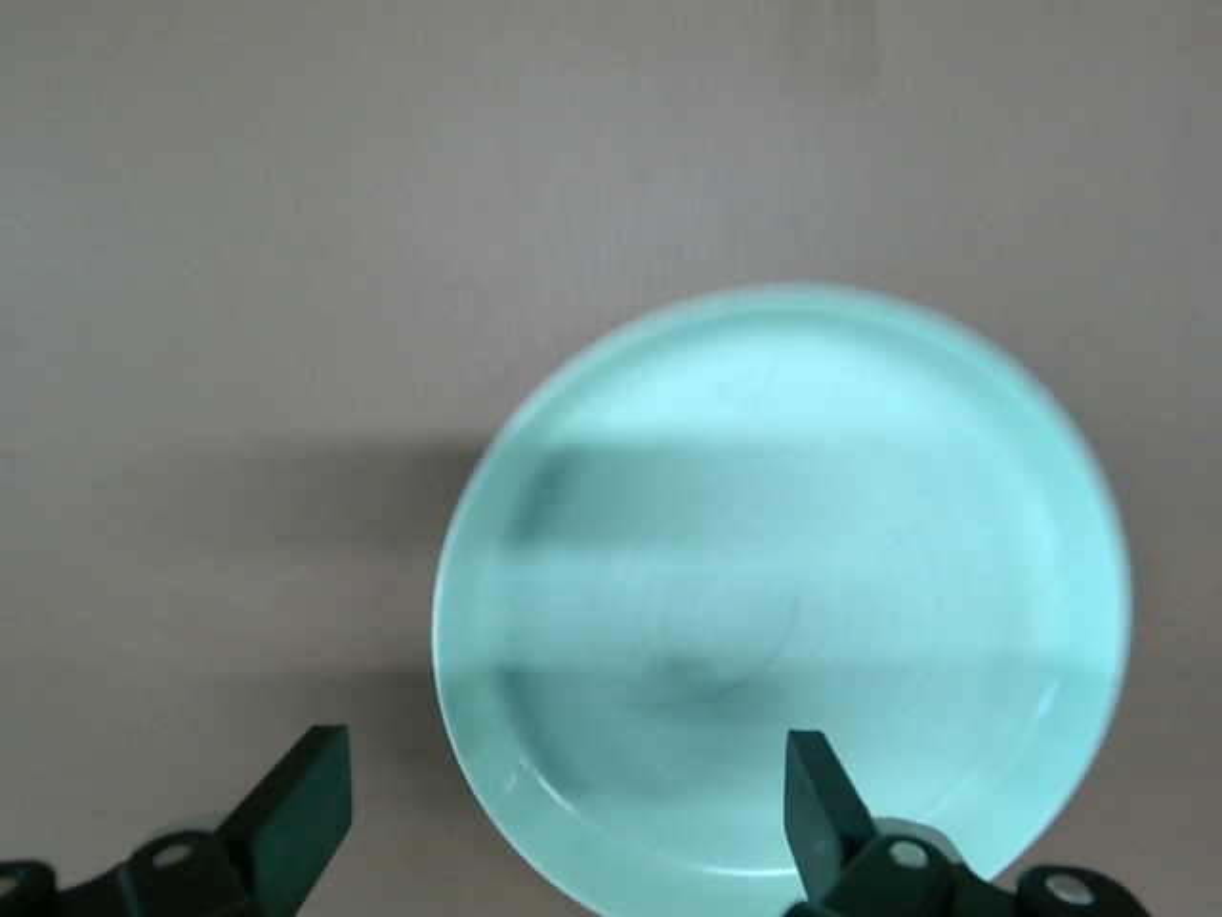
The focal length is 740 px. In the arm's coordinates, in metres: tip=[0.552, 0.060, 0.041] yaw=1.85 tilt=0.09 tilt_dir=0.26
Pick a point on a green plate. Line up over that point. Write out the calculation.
Green plate: at (791, 507)
Going straight down, the gripper lands at: (581, 653)
Error right in the image ~ 0.060 m
Error up in the image ~ 0.041 m
Image right, in the arm's axes = (cos(yaw), sin(yaw)) = (cos(1.85), sin(1.85)) = (-0.276, 0.961)
Image up, in the arm's axes = (-sin(yaw), cos(yaw)) = (-0.961, -0.276)
Move = error right * image right + error up * image up = 0.060 * (-0.276, 0.961) + 0.041 * (-0.961, -0.276) = (-0.056, 0.046) m
Target = tip + move = (0.552, 0.060) + (-0.056, 0.046) = (0.496, 0.106) m
Length of the move = sqrt((-0.056)**2 + 0.046**2) = 0.072 m
Lined up before moving (within 0.02 m)? 0.072 >= 0.02, so no
